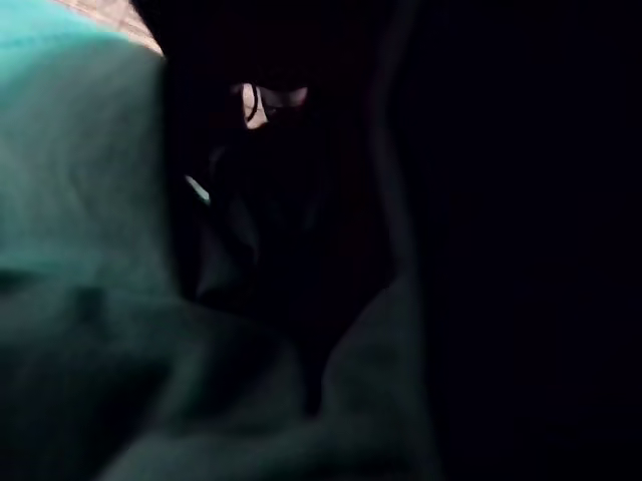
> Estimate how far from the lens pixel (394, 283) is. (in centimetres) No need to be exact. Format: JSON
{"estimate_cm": 6}
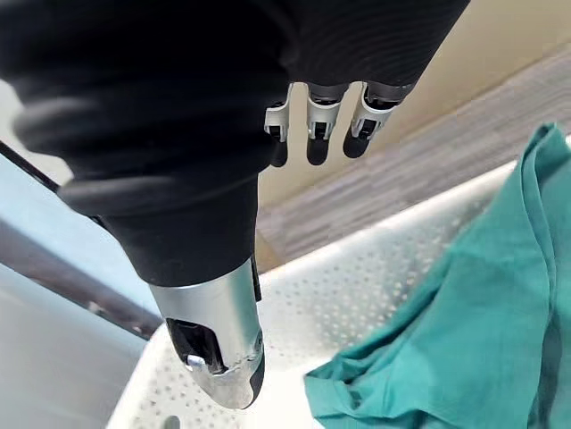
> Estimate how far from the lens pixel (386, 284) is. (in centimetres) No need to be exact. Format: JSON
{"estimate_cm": 23}
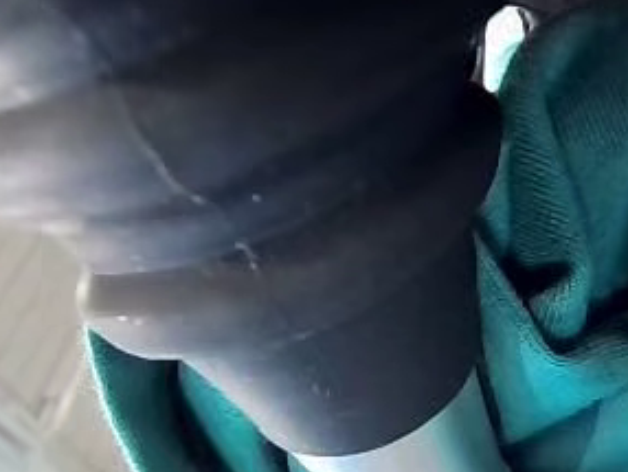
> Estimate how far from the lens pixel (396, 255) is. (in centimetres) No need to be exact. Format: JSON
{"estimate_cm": 7}
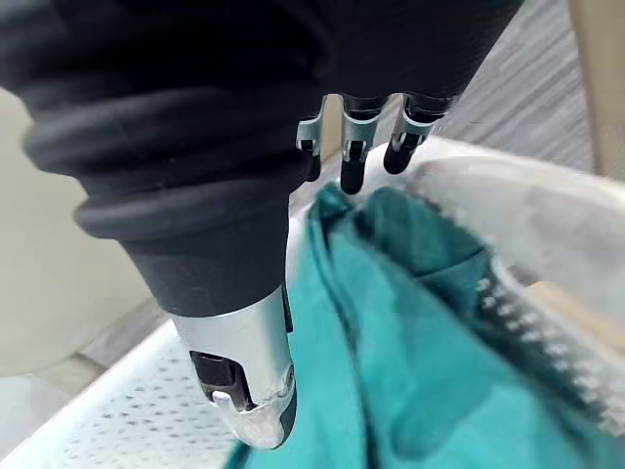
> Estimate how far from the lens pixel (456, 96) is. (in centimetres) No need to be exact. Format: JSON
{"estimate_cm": 11}
